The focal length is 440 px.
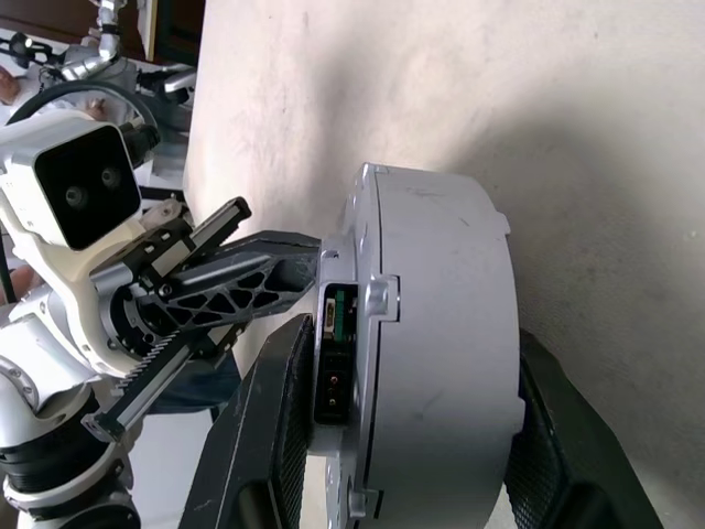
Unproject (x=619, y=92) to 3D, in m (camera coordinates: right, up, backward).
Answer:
(0.057, 0.036, -0.090)

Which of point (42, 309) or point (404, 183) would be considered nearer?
point (404, 183)

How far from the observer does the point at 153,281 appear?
0.156 meters

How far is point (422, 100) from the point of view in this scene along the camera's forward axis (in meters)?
0.155

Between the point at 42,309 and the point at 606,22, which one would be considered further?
the point at 42,309

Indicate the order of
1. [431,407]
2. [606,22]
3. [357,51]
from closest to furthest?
[431,407] → [606,22] → [357,51]

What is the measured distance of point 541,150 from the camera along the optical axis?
0.349 ft

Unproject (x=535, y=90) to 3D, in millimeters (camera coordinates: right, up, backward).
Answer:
(47, 44, -109)

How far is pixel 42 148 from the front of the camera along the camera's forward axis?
0.470 feet

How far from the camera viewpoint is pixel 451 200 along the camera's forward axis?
0.083m

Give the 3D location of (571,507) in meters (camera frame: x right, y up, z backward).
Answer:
(0.032, -0.034, -0.061)

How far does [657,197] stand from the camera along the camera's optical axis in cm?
8.2

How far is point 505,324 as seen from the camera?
0.070 m

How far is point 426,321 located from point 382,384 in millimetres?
12

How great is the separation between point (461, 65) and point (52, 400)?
0.254 m

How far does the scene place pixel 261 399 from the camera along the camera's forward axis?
0.069 m

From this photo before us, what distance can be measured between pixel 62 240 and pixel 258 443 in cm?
13.0

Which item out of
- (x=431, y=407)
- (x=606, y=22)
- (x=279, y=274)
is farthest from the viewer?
(x=279, y=274)

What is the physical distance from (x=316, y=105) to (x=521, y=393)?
0.203 metres

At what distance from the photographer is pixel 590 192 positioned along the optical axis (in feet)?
0.308

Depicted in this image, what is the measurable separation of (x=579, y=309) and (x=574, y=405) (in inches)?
1.36

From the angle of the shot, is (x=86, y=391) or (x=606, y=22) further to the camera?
(x=86, y=391)
